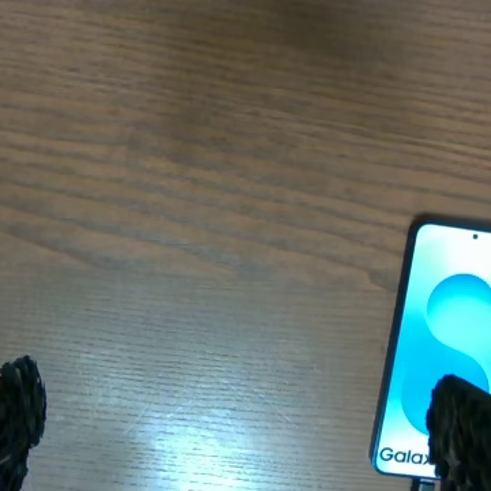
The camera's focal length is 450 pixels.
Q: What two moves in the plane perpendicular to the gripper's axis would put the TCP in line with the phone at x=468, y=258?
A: 137 millimeters right, then 49 millimeters down
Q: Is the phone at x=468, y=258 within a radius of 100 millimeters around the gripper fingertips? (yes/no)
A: No
